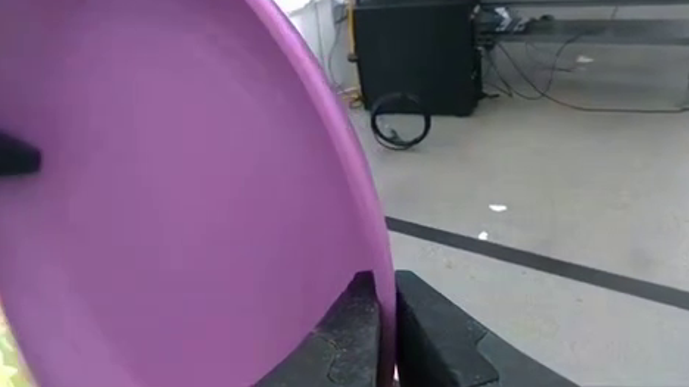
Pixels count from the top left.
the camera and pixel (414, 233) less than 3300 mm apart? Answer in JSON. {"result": true}
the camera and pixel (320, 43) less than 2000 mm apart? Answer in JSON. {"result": false}
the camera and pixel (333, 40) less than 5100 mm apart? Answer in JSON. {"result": true}
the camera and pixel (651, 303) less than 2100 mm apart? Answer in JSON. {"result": true}
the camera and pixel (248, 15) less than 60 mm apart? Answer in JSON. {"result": false}
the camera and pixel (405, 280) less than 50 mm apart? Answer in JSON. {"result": false}
